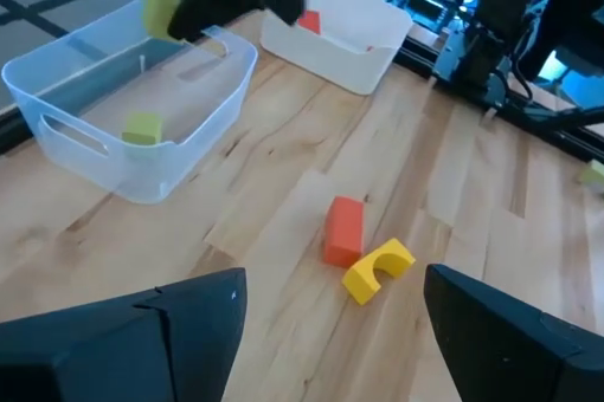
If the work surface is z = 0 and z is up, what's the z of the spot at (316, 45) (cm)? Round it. Roughly 4 cm.
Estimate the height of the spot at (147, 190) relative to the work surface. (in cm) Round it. Roughly 2 cm.
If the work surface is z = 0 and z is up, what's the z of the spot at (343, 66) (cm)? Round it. Roughly 3 cm.
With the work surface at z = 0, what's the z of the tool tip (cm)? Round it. Roughly 20 cm.
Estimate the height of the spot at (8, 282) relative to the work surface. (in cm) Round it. Roughly 0 cm.
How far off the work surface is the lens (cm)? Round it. Roughly 30 cm.
